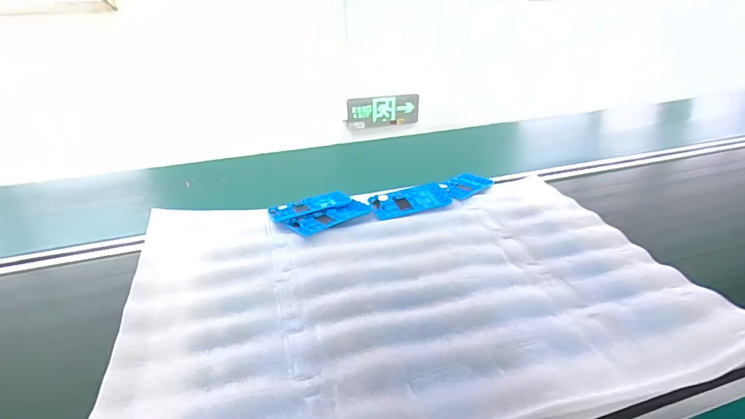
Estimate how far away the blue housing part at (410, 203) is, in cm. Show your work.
Endpoints: (372, 211), (448, 193)
True size ≈ 11.8 cm
Apparent size = sqrt((448 - 372)^2 + (211 - 193)^2) = 78 px
Focal length ≈ 440 px
Depth = focal length * true size / apparent size = 440 * 11.8 / 78 = 66.6 cm
